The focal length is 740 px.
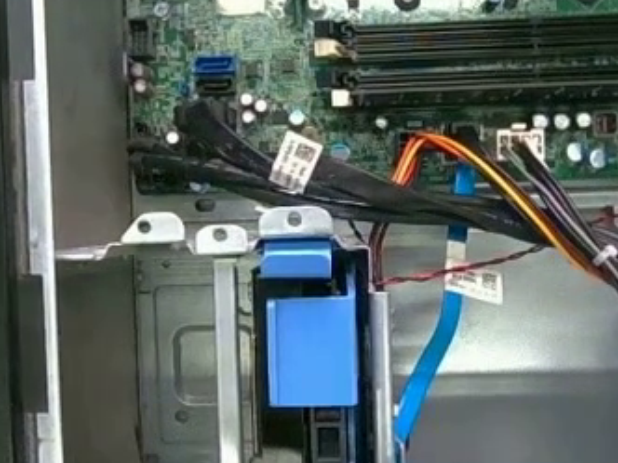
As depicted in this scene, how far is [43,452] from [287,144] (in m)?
0.12

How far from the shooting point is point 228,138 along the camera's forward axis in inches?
10.12

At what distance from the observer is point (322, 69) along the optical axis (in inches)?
12.36

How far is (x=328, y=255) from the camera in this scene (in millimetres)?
174

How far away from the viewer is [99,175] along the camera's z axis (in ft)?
0.85

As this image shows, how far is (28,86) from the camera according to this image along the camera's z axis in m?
0.17

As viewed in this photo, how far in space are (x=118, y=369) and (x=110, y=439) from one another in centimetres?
3.2

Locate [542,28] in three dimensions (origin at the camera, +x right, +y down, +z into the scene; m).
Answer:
(0.096, -0.084, 0.306)

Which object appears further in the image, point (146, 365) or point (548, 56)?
point (146, 365)

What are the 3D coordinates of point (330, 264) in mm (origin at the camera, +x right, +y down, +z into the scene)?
(5, 8, 175)

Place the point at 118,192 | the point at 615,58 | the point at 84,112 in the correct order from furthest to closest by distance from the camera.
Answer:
the point at 615,58
the point at 118,192
the point at 84,112

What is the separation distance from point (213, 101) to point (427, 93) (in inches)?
3.49

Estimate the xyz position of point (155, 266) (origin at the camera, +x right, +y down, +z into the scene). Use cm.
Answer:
(-6.9, 1.6, 33.0)

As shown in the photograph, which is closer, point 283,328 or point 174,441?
point 283,328

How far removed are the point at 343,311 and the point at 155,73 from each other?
181 millimetres

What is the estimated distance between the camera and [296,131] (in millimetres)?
315

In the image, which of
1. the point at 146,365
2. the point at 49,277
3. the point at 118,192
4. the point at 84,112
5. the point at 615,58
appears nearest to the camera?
the point at 49,277

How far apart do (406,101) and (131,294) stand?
0.14 m

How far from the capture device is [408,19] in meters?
0.32

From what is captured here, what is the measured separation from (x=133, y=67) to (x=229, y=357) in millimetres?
171

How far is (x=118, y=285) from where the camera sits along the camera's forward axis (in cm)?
30.4

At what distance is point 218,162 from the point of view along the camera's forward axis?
26.4 centimetres

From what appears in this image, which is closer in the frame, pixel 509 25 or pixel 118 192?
pixel 118 192
